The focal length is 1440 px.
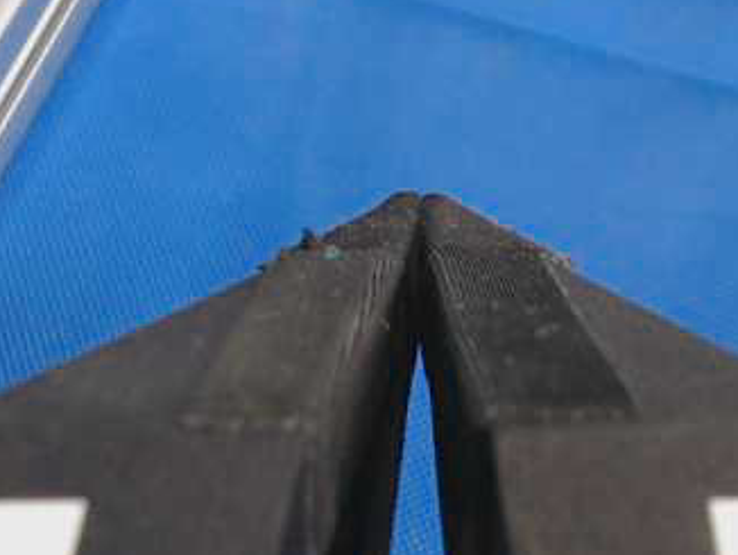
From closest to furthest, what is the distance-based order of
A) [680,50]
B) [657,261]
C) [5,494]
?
[5,494] → [657,261] → [680,50]

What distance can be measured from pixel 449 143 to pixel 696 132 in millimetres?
50

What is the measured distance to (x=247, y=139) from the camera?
0.295m

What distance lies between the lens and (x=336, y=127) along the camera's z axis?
295mm

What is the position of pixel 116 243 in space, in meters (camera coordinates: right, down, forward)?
(-0.049, -0.007, 0.282)

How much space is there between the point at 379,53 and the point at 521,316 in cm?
21.1

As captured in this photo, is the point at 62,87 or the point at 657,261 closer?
the point at 657,261

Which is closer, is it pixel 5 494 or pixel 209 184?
pixel 5 494

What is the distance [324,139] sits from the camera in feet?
0.963

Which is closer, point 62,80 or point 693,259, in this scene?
point 693,259

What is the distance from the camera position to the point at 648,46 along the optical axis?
0.305 metres

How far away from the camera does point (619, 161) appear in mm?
287

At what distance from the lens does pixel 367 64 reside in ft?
1.002

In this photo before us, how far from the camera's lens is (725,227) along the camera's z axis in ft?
0.909

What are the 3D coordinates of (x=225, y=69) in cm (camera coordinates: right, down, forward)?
(-3.1, -4.5, 30.7)

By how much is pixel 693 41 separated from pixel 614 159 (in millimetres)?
38

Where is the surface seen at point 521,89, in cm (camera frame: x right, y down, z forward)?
(3.2, -3.9, 29.9)

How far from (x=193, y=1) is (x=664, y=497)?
0.870 feet

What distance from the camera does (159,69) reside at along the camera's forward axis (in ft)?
1.010

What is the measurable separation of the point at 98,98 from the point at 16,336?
6.0 cm

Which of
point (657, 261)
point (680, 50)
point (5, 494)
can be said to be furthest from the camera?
point (680, 50)

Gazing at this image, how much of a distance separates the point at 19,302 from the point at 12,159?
0.038 m

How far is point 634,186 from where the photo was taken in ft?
0.929
